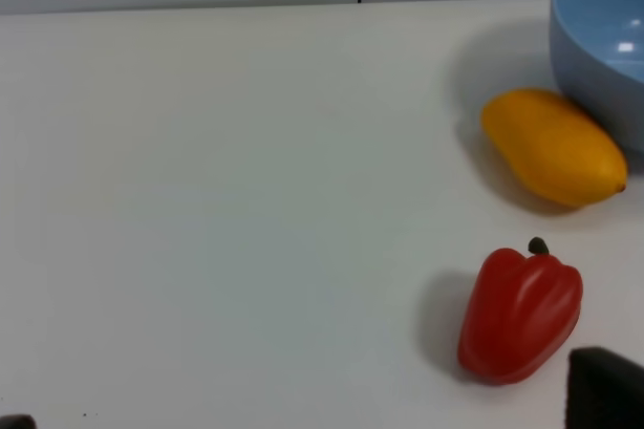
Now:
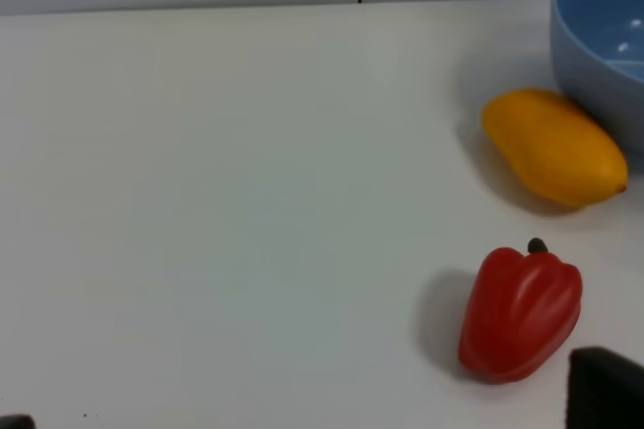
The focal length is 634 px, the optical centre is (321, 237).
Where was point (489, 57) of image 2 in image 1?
[488, 56]
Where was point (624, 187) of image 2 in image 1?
[623, 187]
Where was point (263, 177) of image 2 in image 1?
[262, 178]
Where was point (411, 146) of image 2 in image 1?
[410, 146]
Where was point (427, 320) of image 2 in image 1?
[427, 321]
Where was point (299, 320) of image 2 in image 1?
[298, 321]
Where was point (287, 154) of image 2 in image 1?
[286, 154]
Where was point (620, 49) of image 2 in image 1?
[620, 50]
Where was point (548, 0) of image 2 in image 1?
[547, 0]
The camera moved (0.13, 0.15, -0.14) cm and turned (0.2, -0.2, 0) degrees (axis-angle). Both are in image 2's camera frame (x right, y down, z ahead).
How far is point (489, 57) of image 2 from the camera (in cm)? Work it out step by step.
Same point in image 1: (488, 56)
Lens distortion: small
Corrected for the turn = (488, 56) rotated by (-0.2, 0.2, 0) degrees = (490, 58)
Shift in x = 490 - 489 = 1 px, too small to triangulate
Depth by eye ≈ 52.9 cm
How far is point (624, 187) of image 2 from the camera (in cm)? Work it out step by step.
Same point in image 1: (623, 187)
Lens distortion: small
Corrected for the turn = (623, 187) rotated by (-0.2, 0.2, 0) degrees = (626, 189)
Shift in x = 626 - 624 = 2 px, too small to triangulate
Depth by eye ≈ 38.6 cm
